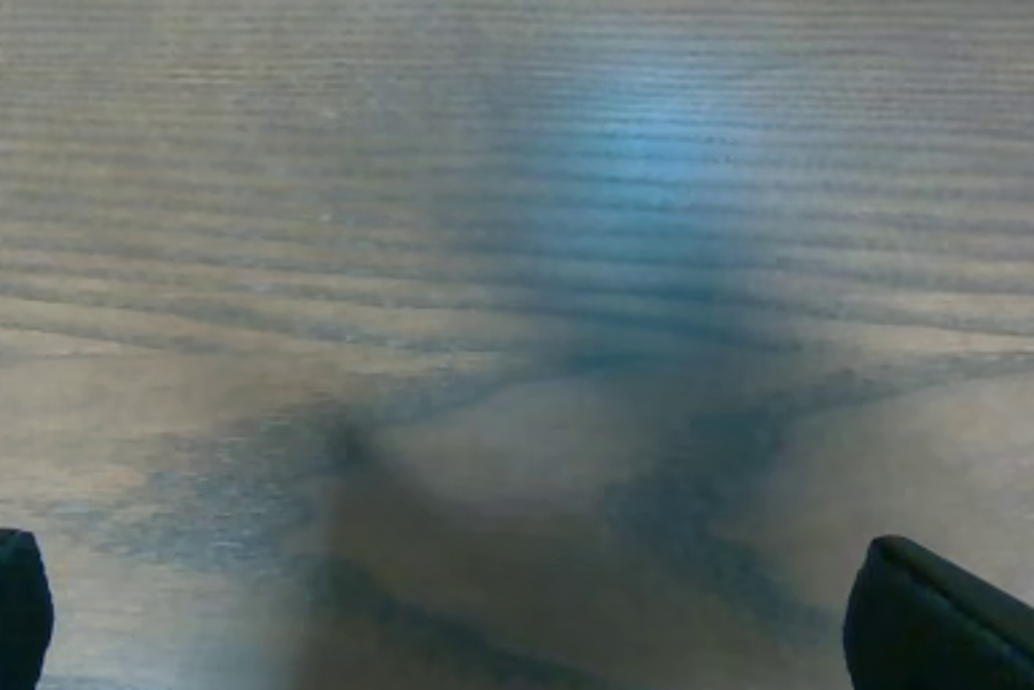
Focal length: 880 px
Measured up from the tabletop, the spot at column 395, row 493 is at 0.0 centimetres.
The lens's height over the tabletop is 18.6 centimetres.
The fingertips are 8.6 centimetres off the tabletop.
